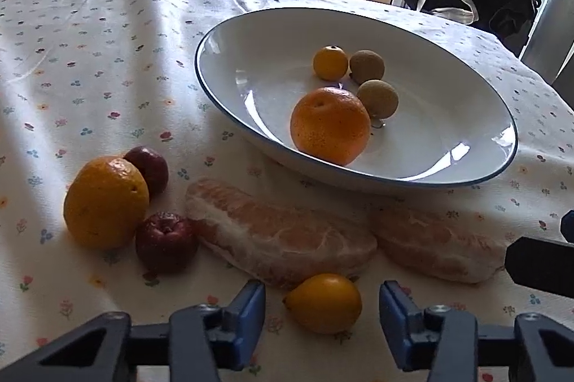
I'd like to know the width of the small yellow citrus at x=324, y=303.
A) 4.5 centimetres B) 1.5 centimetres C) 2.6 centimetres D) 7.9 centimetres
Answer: C)
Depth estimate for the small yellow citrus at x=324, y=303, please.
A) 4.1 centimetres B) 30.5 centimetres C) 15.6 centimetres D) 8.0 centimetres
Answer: C)
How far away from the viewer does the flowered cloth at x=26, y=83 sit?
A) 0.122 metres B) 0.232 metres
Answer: B)
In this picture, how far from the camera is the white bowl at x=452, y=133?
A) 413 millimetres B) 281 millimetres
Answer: B)
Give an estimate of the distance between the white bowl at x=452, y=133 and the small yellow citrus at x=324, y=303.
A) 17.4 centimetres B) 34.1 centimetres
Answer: A)
